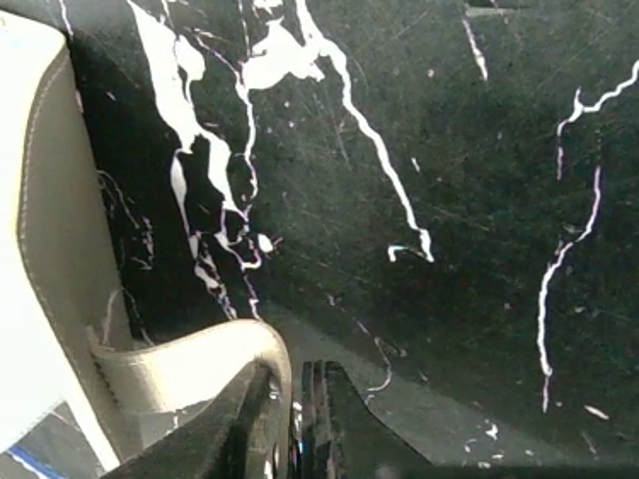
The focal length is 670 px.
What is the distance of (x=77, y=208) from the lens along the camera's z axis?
168 mm

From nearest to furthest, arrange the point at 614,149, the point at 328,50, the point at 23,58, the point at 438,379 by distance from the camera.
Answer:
the point at 614,149 < the point at 328,50 < the point at 438,379 < the point at 23,58

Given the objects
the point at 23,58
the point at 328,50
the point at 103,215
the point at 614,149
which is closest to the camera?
the point at 614,149

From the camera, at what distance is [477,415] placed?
14.4cm

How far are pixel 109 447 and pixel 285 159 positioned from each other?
0.085m

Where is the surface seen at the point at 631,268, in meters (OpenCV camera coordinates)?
(0.050, 0.005, 0.107)

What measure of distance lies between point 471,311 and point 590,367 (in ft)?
0.079

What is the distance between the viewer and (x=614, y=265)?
0.109 m

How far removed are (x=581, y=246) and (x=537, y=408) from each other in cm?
4.0

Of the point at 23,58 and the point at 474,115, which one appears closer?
the point at 474,115

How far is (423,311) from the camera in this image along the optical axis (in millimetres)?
138

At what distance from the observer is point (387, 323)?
0.146m

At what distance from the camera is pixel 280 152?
14.0 centimetres

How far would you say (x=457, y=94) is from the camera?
0.111 meters

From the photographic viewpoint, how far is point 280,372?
144 millimetres

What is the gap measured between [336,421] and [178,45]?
3.36 inches

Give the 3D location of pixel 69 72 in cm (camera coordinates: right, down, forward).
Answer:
(-6.0, -4.0, 16.3)

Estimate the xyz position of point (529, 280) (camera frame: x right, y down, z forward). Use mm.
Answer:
(38, 7, 120)

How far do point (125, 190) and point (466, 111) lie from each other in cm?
10.1

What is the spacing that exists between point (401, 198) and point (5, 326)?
11.2 centimetres

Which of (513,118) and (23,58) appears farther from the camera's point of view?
(23,58)

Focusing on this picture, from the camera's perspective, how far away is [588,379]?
0.123 m

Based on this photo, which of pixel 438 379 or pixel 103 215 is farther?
pixel 103 215
